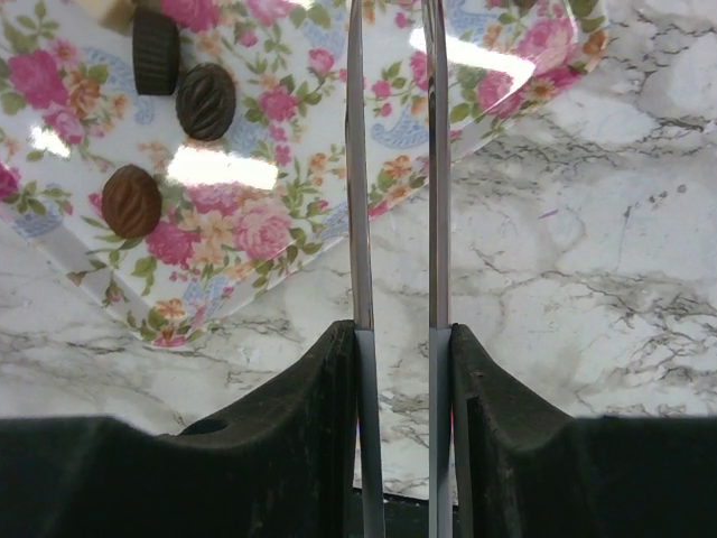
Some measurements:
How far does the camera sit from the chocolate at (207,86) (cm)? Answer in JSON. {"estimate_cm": 21.9}
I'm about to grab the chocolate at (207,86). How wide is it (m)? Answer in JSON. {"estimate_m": 0.025}
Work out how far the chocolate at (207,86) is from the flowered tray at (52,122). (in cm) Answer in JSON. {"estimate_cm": 8.1}
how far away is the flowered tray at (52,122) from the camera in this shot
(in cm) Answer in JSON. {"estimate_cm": 22.9}
